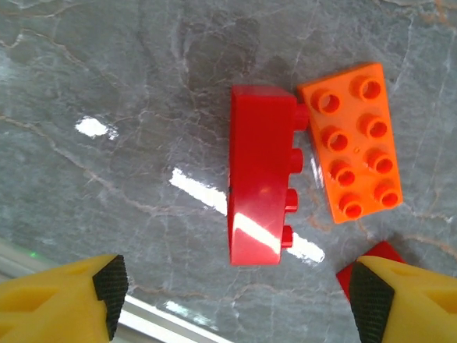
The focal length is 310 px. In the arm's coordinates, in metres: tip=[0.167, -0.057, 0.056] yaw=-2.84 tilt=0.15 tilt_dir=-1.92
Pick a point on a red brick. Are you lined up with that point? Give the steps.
Red brick: pixel (257, 175)
Spot straight below the gripper: (233, 236)
Error right in the image ≈ 0.008 m
Error up in the image ≈ 0.024 m
Image right, in the arm's axes = (cos(yaw), sin(yaw)) = (cos(-2.84), sin(-2.84)) = (-0.955, -0.297)
Image up, in the arm's axes = (-sin(yaw), cos(yaw)) = (0.297, -0.955)
Move = error right × image right + error up × image up = 0.008 × (-0.955, -0.297) + 0.024 × (0.297, -0.955) = (-0.001, -0.025) m
Target = tip + move = (0.167, -0.057) + (-0.001, -0.025) = (0.166, -0.082) m
Length of the move = √((-0.001)² + (-0.025)²) = 0.025 m
Lined up (within 0.02 m)? 0.025 ≥ 0.02, so no
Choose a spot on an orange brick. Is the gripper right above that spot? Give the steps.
Orange brick: pixel (353, 152)
Spot straight below the gripper: (233, 236)
Error right in the image ≈ 0.052 m
Error up in the image ≈ 0.023 m
Image right, in the arm's axes = (cos(yaw), sin(yaw)) = (cos(-2.84), sin(-2.84)) = (-0.955, -0.297)
Image up, in the arm's axes = (-sin(yaw), cos(yaw)) = (0.297, -0.955)
Move = error right × image right + error up × image up = 0.052 × (-0.955, -0.297) + 0.023 × (0.297, -0.955) = (-0.043, -0.037) m
Target = tip + move = (0.167, -0.057) + (-0.043, -0.037) = (0.124, -0.094) m
Length of the move = √((-0.043)² + (-0.037)²) = 0.057 m
Lined up (within 0.02 m)? 0.057 ≥ 0.02, so no
